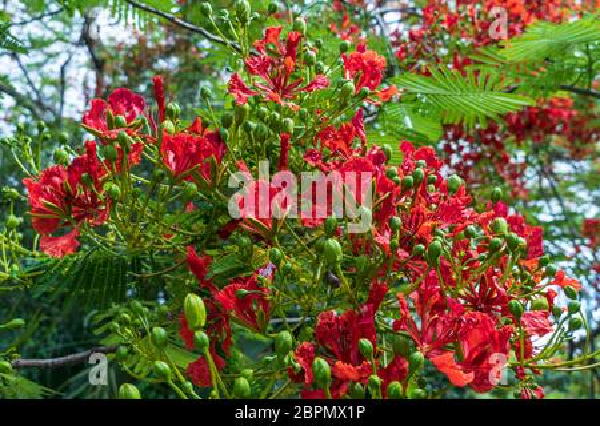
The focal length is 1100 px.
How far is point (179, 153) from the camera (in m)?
0.936
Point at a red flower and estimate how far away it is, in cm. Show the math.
Position in the image: (275, 71)
Opposite edges: (234, 96), (300, 37)
Size in pixels = √((300 - 234)² + (96 - 37)²) = 89 px
Real size ≈ 8.3 cm
Depth = focal length × real size / size in pixels = 1100 × 8.3 / 89 = 102.6 cm
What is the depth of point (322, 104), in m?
1.026
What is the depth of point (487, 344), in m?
0.862
